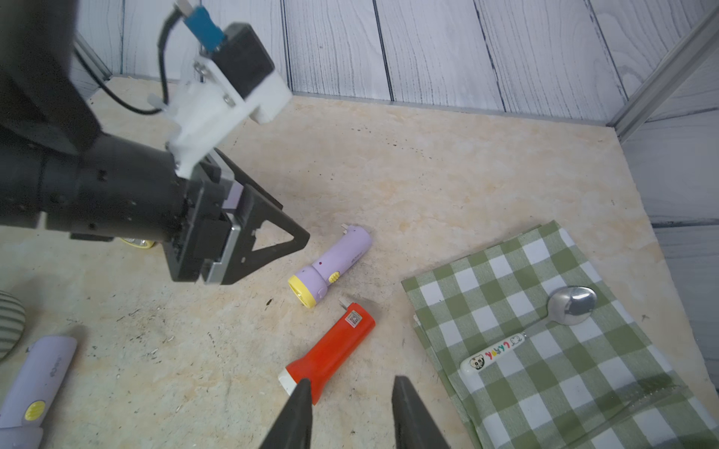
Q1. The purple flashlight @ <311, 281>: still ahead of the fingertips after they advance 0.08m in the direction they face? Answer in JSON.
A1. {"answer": true}

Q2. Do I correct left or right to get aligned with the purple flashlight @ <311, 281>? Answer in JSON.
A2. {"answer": "left"}

